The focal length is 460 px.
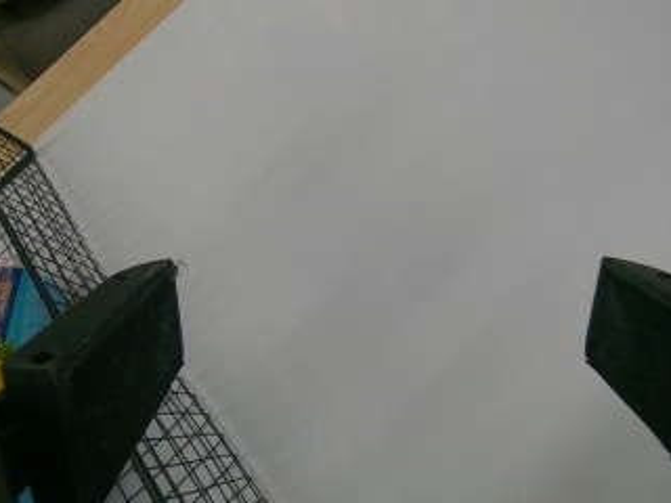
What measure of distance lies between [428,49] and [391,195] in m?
0.101

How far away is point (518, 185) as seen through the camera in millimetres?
238

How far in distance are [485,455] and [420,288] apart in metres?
0.083

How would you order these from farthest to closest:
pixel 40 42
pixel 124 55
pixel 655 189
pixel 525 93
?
pixel 40 42 > pixel 124 55 > pixel 525 93 > pixel 655 189

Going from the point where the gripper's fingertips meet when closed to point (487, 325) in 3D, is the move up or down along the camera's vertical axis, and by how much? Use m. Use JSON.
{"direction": "down", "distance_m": 0.029}

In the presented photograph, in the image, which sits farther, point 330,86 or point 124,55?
point 124,55

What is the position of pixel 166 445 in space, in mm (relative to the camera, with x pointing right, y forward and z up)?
(-92, 247, -106)

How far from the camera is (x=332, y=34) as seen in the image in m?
0.307

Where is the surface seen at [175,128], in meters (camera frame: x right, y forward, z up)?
(-0.113, 0.321, 0.087)

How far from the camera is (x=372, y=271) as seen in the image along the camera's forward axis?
246 millimetres

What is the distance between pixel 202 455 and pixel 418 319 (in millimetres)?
135

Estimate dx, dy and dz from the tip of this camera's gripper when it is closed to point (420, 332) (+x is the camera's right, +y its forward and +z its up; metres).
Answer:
(0.034, 0.116, -0.033)

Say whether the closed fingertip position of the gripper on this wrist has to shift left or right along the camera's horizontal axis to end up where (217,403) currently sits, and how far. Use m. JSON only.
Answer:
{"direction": "left", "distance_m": 0.074}

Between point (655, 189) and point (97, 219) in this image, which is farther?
point (97, 219)

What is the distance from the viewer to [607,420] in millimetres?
195

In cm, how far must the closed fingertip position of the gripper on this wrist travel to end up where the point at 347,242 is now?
14.3

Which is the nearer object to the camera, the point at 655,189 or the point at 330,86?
the point at 655,189

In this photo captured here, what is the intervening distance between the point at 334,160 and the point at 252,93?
8.5 centimetres

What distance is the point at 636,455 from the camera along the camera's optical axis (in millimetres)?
188

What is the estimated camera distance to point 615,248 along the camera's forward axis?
0.708ft

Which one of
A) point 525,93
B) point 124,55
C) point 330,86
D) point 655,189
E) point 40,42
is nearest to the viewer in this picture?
point 655,189

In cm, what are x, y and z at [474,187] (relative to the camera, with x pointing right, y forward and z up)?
(7.5, 24.5, 3.4)

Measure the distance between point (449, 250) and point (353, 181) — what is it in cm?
7.0

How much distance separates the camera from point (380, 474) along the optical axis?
0.213 m

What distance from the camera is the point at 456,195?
9.70 inches

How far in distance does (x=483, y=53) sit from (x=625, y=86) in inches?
3.09

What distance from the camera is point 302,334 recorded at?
0.809 feet
